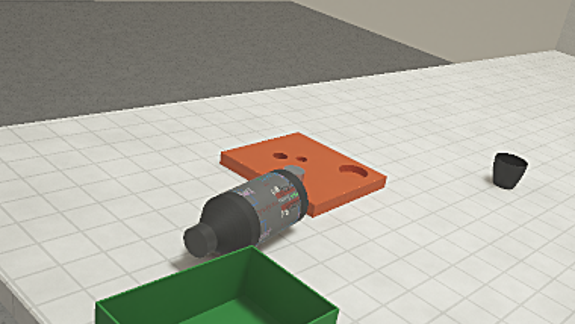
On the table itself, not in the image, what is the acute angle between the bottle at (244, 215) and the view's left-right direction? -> 54 degrees
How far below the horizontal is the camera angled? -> 24 degrees
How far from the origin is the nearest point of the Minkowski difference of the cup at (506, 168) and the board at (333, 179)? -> 18.0 cm
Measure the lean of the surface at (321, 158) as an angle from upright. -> 90 degrees
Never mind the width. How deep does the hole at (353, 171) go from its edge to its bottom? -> 1.0 cm
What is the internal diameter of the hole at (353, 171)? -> 4.0 cm
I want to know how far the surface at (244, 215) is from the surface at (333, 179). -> 21.7 cm
